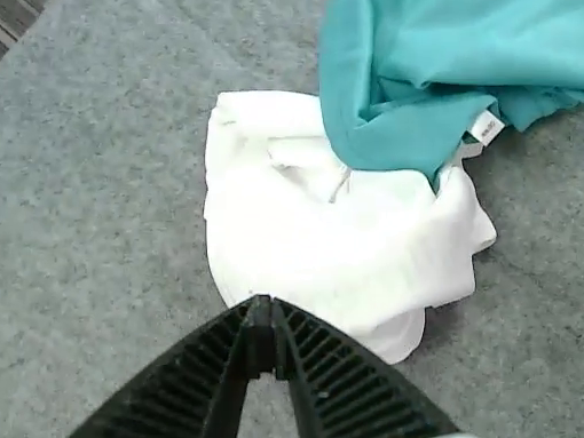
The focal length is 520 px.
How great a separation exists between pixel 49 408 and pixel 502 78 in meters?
0.310

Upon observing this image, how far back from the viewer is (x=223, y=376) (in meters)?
0.101

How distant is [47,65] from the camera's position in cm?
34.6

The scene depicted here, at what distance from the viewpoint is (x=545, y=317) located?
0.943 feet

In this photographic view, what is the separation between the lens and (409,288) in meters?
0.252

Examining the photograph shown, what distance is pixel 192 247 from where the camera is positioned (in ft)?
1.042

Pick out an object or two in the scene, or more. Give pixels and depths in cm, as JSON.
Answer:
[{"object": "teal shirt", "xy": [460, 47], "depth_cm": 25.7}, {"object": "white shirt", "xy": [324, 253], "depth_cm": 26.2}]

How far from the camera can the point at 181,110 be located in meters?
0.330

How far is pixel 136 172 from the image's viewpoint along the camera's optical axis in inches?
12.91

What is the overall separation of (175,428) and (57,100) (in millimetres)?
308

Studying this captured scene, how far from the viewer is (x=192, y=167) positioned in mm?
324

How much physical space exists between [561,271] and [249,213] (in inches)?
6.95

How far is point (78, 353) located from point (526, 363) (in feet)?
0.844

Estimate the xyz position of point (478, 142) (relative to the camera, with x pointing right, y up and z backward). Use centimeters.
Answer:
(10.2, 4.2, -28.4)

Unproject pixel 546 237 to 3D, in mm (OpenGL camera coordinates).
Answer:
(143, -10, -293)

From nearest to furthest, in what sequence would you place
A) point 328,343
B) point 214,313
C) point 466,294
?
point 328,343
point 466,294
point 214,313

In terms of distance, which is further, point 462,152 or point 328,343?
point 462,152

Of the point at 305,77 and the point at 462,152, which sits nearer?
the point at 462,152
